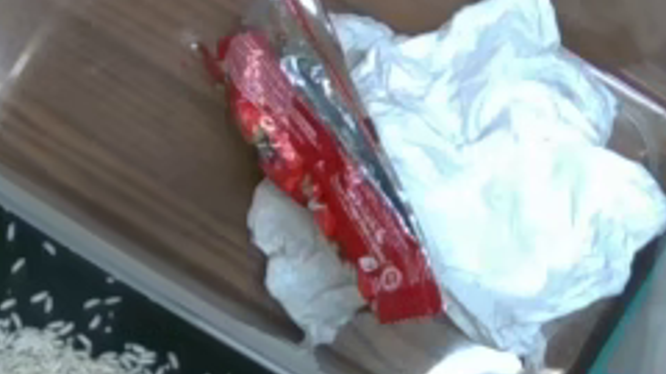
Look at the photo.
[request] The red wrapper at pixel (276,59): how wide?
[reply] Maybe 41 millimetres.
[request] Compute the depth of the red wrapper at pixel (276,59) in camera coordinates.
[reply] Approximately 323 millimetres.
